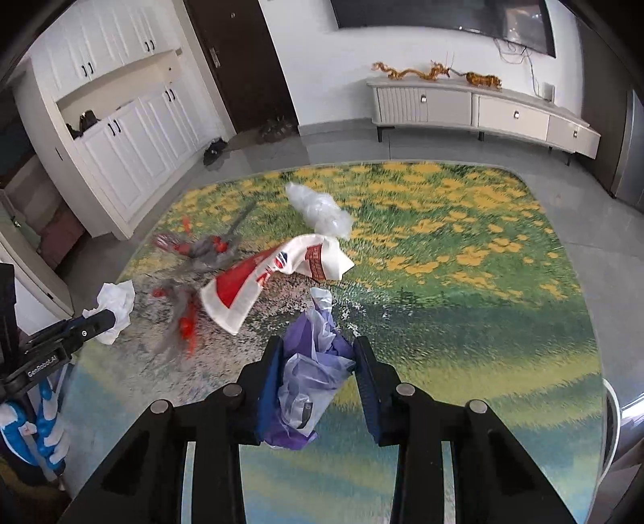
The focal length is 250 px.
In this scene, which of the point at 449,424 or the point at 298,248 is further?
the point at 298,248

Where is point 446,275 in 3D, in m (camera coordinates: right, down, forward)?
(0.103, -0.004, 0.181)

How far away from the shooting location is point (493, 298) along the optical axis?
0.16m

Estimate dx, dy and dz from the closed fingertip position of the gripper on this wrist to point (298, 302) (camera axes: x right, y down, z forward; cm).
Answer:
(-1.7, -2.0, 7.2)

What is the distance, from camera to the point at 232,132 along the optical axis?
7.442ft

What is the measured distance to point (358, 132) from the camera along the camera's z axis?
152.7cm

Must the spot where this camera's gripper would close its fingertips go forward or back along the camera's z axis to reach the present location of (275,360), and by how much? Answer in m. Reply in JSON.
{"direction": "back", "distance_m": 0.032}

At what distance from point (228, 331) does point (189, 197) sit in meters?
0.34

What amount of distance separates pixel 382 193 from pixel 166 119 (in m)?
2.34

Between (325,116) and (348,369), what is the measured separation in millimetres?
1943

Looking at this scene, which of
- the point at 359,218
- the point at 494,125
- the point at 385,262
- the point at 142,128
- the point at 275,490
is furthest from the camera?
the point at 142,128

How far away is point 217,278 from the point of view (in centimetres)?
21.0

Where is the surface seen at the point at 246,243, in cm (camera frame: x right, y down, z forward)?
(-8.0, -4.2, 26.6)

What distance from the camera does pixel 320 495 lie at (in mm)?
108

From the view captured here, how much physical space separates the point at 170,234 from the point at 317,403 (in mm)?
266

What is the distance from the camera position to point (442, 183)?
0.843 feet

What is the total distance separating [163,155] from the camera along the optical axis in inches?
64.74

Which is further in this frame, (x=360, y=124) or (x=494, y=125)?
(x=360, y=124)

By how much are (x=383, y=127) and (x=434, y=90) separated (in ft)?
1.44

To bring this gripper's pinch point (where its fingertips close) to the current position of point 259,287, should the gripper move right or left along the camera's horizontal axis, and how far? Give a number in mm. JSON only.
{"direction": "left", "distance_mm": 44}

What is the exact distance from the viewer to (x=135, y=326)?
232 mm

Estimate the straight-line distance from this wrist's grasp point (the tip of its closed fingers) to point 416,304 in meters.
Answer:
0.09

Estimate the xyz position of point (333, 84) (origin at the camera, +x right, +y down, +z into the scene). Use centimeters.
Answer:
(11.1, -137.0, 133.1)

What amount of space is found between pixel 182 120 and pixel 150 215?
1.01m

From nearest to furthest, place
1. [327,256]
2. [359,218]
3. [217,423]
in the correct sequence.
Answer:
1. [217,423]
2. [327,256]
3. [359,218]

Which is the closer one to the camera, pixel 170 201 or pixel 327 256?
pixel 327 256

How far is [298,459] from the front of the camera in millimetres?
125
